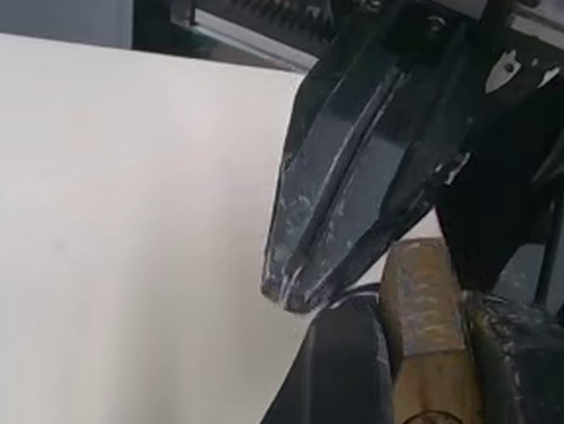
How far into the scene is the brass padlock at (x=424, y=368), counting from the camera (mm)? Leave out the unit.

83

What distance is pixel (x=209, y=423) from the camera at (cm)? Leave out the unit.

29.3

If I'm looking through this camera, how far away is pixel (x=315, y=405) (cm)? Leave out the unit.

7.1

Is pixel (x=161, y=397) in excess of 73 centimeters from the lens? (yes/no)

no

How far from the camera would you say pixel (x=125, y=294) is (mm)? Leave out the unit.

350

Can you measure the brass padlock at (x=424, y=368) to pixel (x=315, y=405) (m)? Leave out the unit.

0.017

